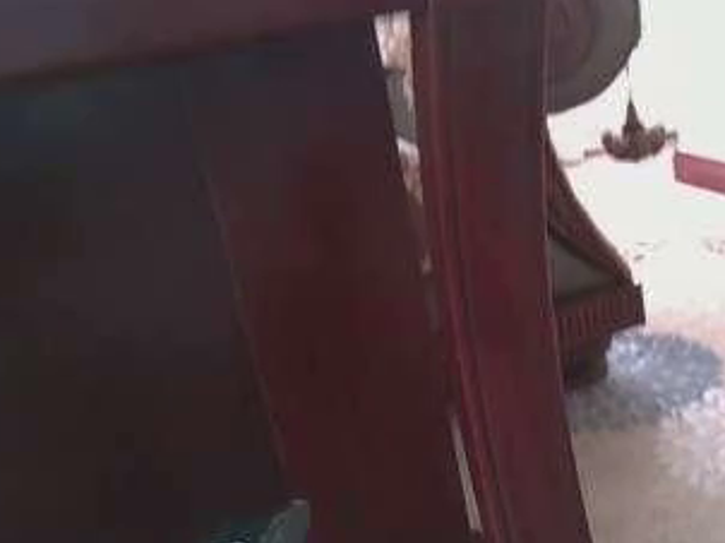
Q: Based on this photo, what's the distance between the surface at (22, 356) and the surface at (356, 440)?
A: Approximately 32.5cm.
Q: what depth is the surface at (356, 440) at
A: Approximately 97.1cm.
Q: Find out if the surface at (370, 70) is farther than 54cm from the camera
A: Yes.
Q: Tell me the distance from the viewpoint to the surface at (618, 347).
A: Approximately 157.0cm.
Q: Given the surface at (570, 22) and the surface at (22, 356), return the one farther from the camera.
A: The surface at (570, 22).
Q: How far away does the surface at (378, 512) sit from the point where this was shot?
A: Approximately 99.4cm.
